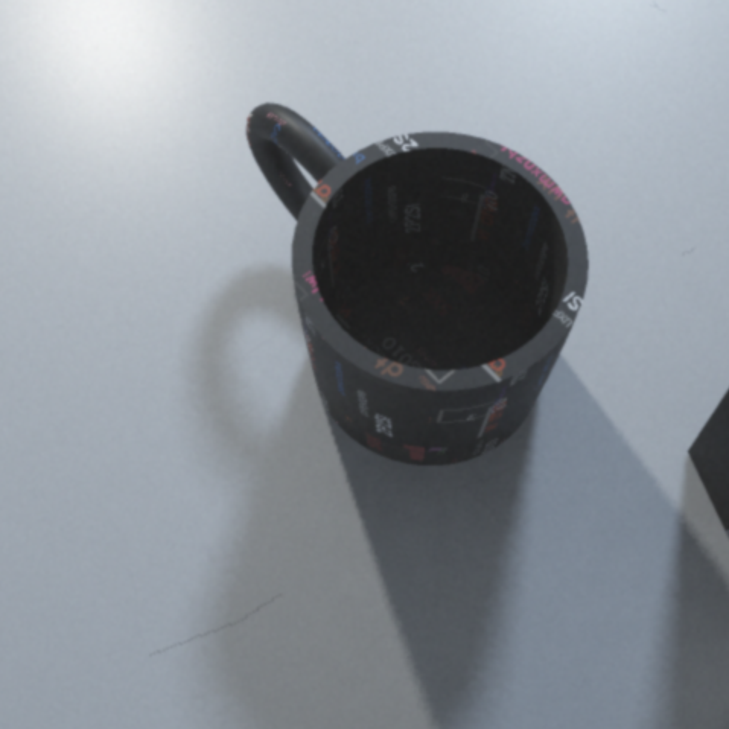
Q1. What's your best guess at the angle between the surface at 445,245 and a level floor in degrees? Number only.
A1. 86

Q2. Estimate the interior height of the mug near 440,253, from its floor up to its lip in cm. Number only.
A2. 5.4

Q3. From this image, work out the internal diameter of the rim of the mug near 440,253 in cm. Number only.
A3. 6.2

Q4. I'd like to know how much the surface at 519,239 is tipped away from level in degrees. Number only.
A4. 87

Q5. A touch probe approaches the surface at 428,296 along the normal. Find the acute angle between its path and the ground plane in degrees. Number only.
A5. 90

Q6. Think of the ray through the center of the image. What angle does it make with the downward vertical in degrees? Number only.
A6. 25

